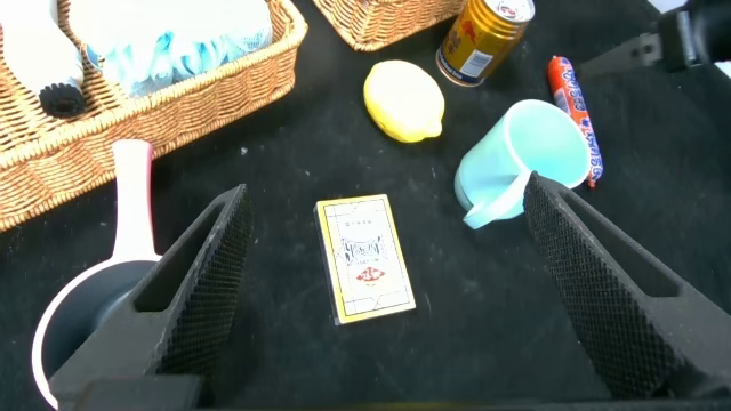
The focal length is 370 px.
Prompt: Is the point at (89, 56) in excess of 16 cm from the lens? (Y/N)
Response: Y.

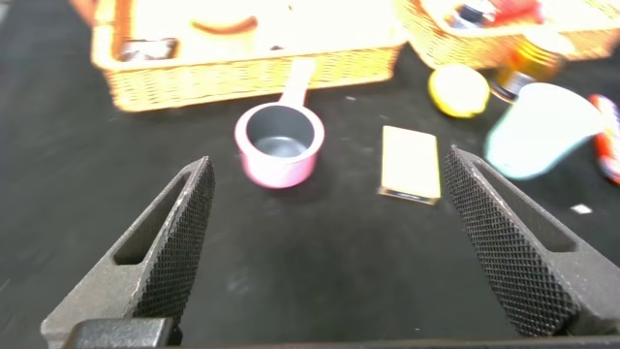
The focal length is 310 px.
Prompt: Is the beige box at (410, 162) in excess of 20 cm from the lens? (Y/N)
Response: Y.

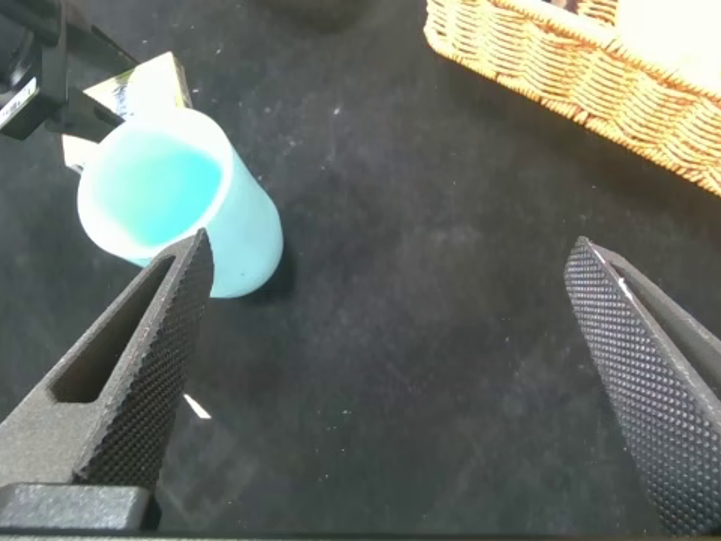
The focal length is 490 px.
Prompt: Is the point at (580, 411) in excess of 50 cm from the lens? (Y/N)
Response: N.

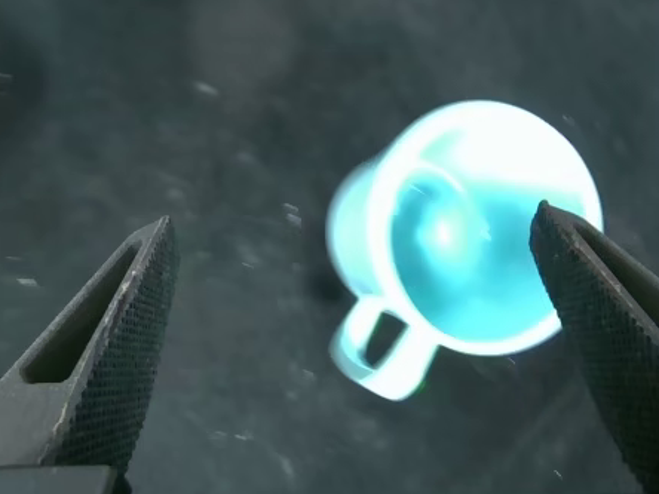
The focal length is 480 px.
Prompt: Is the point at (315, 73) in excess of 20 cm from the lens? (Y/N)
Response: Y.

